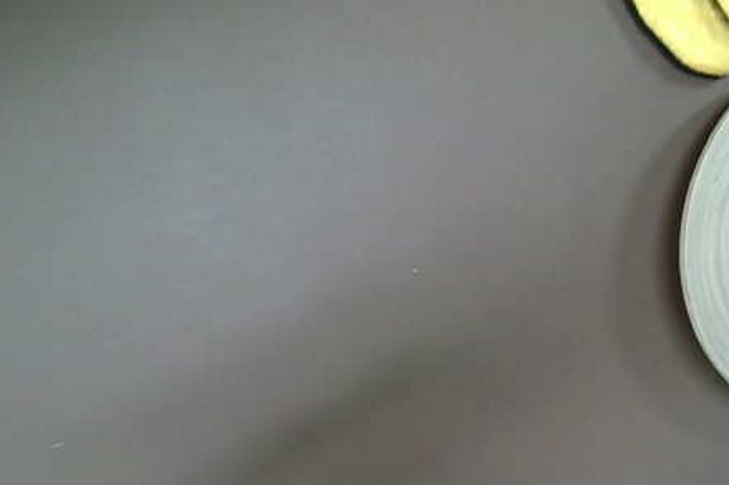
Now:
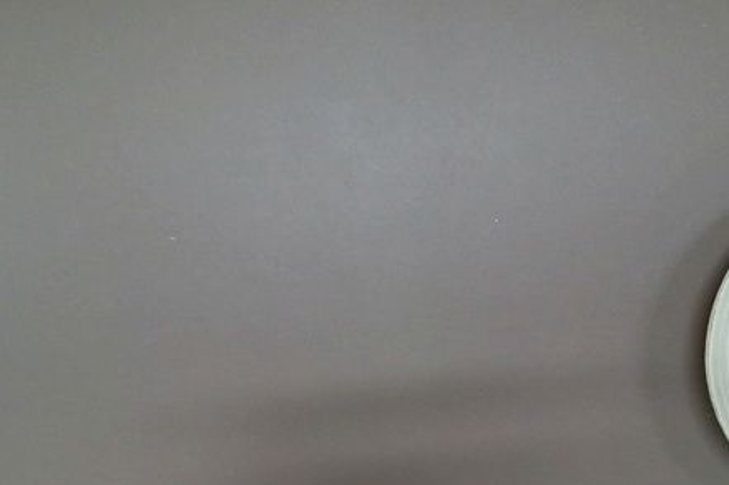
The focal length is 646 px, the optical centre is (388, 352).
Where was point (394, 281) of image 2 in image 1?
[330, 382]
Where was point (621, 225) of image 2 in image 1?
[548, 219]
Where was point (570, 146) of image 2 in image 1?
[460, 157]
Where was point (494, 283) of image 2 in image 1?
[439, 337]
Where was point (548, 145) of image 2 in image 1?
[437, 164]
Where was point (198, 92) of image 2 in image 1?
[7, 265]
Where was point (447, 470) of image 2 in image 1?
out of view
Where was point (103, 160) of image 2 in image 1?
out of view
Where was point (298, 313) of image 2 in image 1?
[238, 463]
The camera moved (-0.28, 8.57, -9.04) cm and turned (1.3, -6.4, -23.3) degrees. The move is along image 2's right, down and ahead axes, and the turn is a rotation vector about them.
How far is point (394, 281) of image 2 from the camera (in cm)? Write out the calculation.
Same point in image 1: (330, 382)
Lens distortion: small
Corrected for the turn = (330, 382) rotated by (-1.3, 6.4, 23.3) degrees = (390, 385)
Shift in y = 385 - 281 = 104 px
Pixels from centre = 385 - 352 = 33 px
Depth = (focal length × move down - pixels from centre × move ahead) / shift = (646 × 8.57 - 33 × (-9.04)) / 104 = (5536.22 - (-298.32)) / 104 = 5834.54 / 104 = 56.1 cm
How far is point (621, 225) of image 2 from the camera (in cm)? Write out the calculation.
Same point in image 1: (548, 219)
Lens distortion: small
Corrected for the turn = (548, 219) rotated by (-1.3, 6.4, 23.3) degrees = (663, 320)
Shift in y = 320 - 225 = 95 px
Pixels from centre = 320 - 352 = -32 px
Depth = (focal length × move down - pixels from centre × move ahead) / shift = (646 × 8.57 - (-32) × (-9.04)) / 95 = (5536.22 - 289.28) / 95 = 5246.94 / 95 = 55.2 cm
